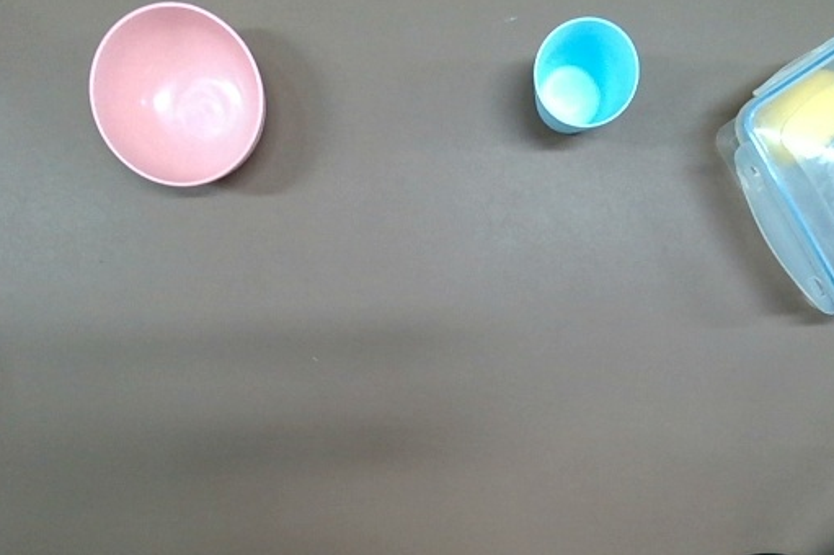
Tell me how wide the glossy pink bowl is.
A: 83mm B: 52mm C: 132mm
C
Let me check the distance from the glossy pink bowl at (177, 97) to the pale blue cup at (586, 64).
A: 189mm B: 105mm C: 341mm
C
